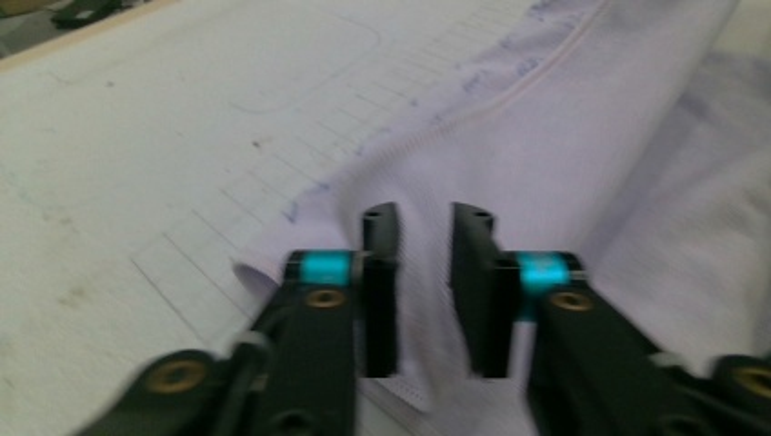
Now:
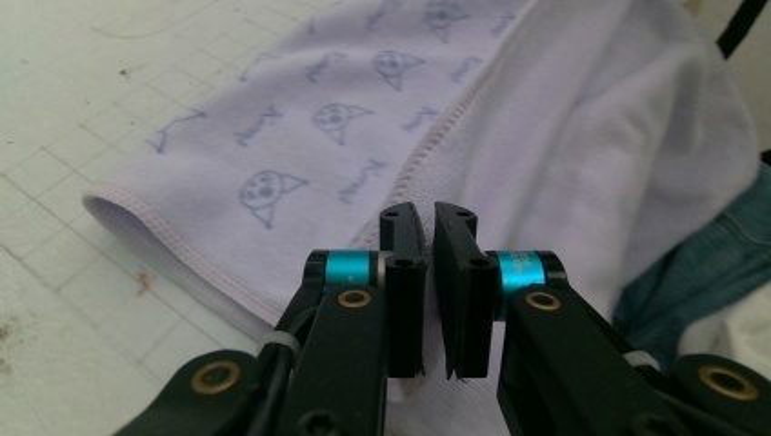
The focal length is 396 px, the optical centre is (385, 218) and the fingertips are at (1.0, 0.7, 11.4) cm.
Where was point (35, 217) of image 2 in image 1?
[189, 274]
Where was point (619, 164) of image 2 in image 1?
[741, 249]
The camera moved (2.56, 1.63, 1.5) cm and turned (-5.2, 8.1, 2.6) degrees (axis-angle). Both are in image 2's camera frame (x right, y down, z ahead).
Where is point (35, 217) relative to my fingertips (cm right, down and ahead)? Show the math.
Match in image 1: (189, 274)
Lens distortion: small
Corrected for the turn = (189, 274) rotated by (5.2, -8.1, -2.6) degrees = (118, 252)
Parallax in x = 118 - 35 = 83 px
Pixels from centre = 118 - 385 = -267 px
Depth = (focal length * move right - pixels from centre * move ahead) / parallax = (396 * 2.56 - (-267) * 1.5) / 83 = (1013.76 - (-400.5)) / 83 = 1414.26 / 83 = 17.0 cm
Right of the camera ~ -15.2 cm
Down from the camera ~ 0.0 cm
From the fingertips = (right, down, depth) - fingertips = (-15.2, 0.0, 17.0) - (1.0, 0.7, 11.4) = (-16.2, -0.7, 5.6) cm
Between the fingers? no
